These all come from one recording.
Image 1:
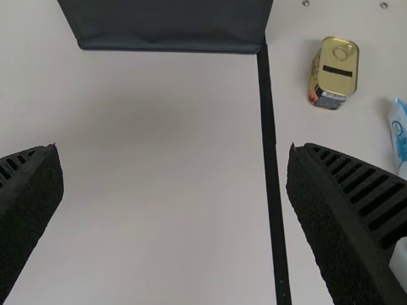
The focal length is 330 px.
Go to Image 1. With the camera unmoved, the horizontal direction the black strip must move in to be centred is left.
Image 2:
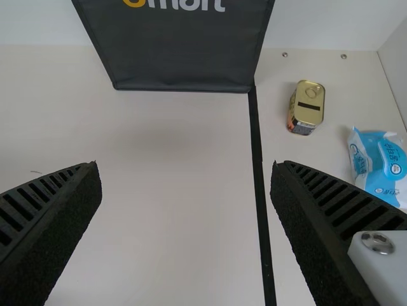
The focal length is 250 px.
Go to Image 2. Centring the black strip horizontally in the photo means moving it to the left.
